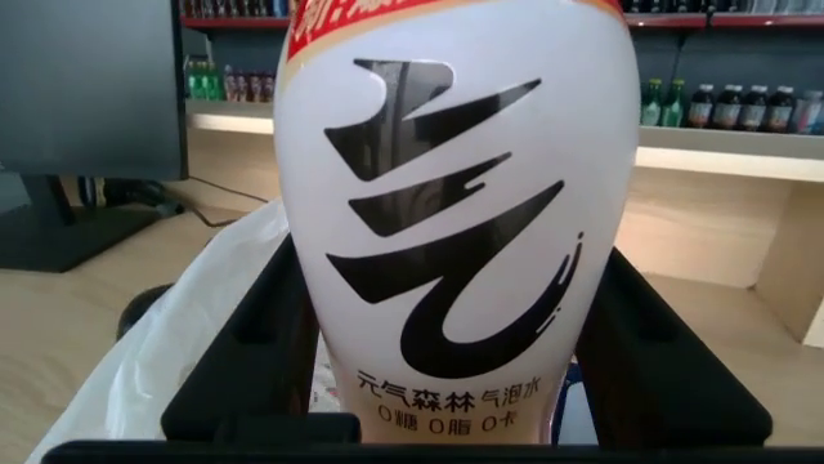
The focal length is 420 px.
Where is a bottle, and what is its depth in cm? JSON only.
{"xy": [453, 276], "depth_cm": 7.0}
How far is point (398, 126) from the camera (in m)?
0.061
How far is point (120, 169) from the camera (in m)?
0.525
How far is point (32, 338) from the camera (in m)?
0.409
